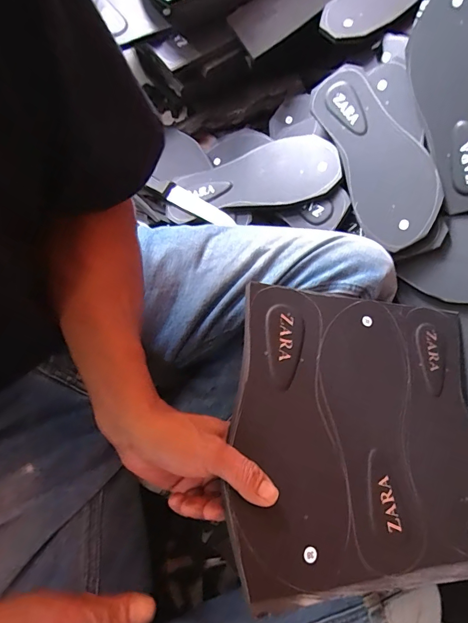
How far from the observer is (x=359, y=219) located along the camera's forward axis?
1.556ft

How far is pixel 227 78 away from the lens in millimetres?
634

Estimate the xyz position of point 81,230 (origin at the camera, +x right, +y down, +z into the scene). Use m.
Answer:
(-0.119, -0.062, 0.349)

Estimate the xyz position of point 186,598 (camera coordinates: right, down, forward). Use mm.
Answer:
(-50, 330, 424)

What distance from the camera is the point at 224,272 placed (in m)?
0.430

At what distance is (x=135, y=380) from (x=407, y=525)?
258mm

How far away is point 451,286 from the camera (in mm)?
416

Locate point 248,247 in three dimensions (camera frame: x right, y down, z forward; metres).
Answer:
(0.022, -0.066, 0.435)

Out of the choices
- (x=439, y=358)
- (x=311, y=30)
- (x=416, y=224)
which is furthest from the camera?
(x=311, y=30)

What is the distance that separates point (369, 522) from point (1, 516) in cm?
32.2

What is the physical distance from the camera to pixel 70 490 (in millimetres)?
382

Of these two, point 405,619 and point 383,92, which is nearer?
point 405,619

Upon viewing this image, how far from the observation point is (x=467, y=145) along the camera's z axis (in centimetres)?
41.2

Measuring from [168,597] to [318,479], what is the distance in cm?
27.1

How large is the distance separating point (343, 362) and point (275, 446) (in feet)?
0.354

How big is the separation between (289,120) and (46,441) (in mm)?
522

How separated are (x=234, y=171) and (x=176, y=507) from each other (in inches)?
17.80

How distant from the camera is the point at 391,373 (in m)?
0.362

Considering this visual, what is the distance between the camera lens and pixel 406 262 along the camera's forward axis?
1.470 ft

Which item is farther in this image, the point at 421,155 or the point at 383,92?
the point at 383,92

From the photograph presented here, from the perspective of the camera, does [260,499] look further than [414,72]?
No

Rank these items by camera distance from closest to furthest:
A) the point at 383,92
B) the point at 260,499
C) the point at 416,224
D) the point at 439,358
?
the point at 260,499
the point at 439,358
the point at 416,224
the point at 383,92

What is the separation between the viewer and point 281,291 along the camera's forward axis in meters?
0.368
